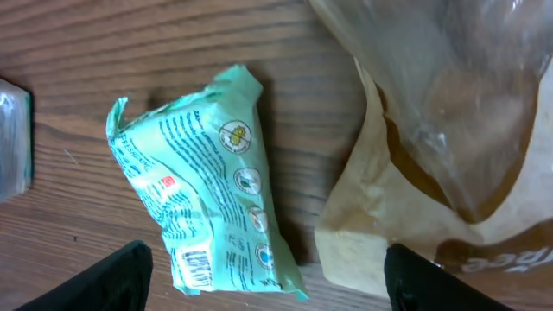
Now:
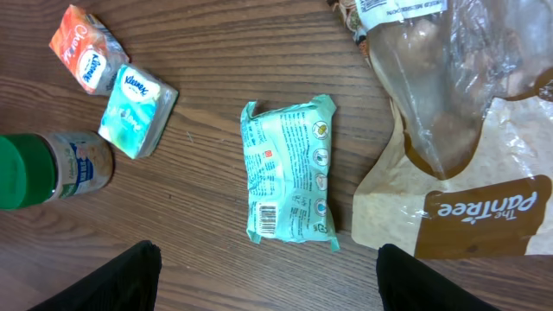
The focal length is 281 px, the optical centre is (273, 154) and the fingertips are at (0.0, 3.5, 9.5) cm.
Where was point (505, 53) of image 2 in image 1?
out of view
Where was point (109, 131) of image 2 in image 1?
out of view
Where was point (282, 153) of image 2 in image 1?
[189, 177]
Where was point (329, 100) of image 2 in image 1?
[246, 76]
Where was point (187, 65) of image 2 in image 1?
[26, 46]
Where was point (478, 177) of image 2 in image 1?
[539, 199]
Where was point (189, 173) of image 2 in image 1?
[87, 206]
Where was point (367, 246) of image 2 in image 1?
[349, 287]
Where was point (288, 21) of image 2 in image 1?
out of view
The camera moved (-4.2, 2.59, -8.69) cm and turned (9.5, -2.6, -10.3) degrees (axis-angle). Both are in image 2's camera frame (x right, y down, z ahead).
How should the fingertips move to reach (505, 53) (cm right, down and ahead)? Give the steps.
Same point in image 1: out of view, so can't triangulate
Depth ≈ 16.1 cm
Right of the camera ≈ 13.4 cm
Down from the camera ≈ -5.9 cm
From the fingertips = (right, down, depth) - fingertips = (13.4, -5.9, 16.1) - (0.0, 3.5, 9.5) = (13.4, -9.4, 6.6) cm
Is that point where the fingertips would close? no
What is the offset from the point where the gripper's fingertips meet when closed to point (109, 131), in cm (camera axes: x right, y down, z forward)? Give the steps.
Same point in image 1: out of view, so can't triangulate
Depth ≈ 26.5 cm
Right of the camera ≈ -15.7 cm
Down from the camera ≈ -2.2 cm
From the fingertips = (right, down, depth) - fingertips = (-15.7, -2.2, 26.5) - (0.0, 3.5, 9.5) = (-15.7, -5.7, 17.0) cm
Is that point where the fingertips would close? no
